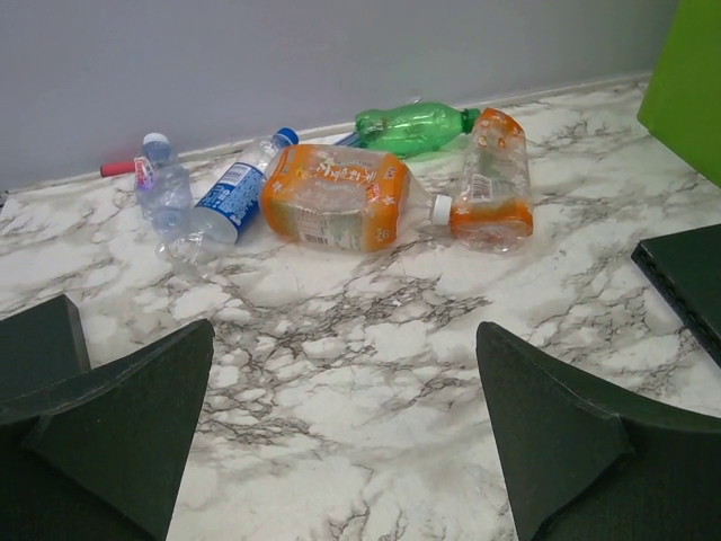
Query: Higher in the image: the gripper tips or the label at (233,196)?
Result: In the image, the label at (233,196) appears higher than the gripper tips.
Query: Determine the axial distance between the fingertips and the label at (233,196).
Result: 28.9cm.
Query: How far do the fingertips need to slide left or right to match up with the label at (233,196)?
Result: Close to 13.3cm to the left.
